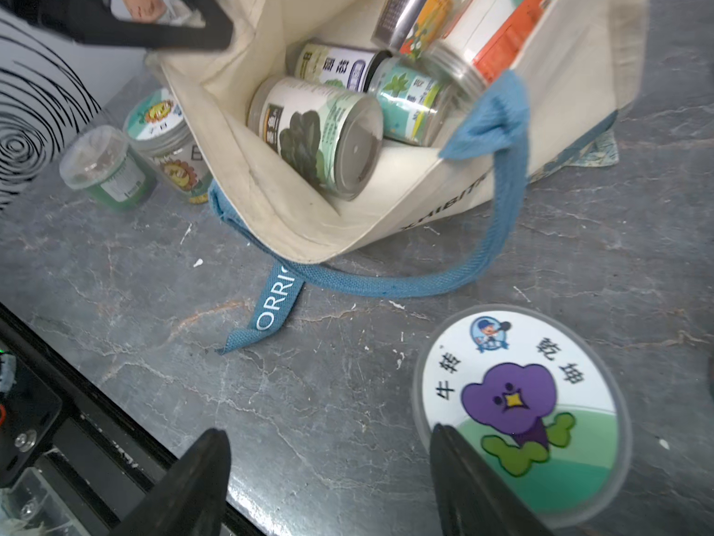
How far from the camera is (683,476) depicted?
19.3 centimetres

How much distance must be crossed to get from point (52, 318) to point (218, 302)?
19.7cm

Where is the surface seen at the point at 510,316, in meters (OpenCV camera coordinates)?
(0.073, 0.022, 0.159)

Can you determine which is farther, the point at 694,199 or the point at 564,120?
the point at 694,199

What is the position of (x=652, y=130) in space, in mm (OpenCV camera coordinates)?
(258, -113, 299)

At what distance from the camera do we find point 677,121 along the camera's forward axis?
30.0cm

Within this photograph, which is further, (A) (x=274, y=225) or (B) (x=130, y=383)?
(B) (x=130, y=383)

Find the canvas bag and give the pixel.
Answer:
(365, 218)

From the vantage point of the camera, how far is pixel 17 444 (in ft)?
0.774

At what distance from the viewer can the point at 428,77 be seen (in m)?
0.287

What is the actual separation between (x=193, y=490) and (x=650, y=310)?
289mm

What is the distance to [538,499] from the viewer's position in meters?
0.127

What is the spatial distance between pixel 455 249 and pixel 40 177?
58.9 cm

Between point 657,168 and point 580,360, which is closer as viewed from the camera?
point 580,360

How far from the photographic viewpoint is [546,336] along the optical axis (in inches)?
6.01

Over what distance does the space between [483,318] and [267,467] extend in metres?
0.177

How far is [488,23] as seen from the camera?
263 millimetres

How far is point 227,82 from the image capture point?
0.201m
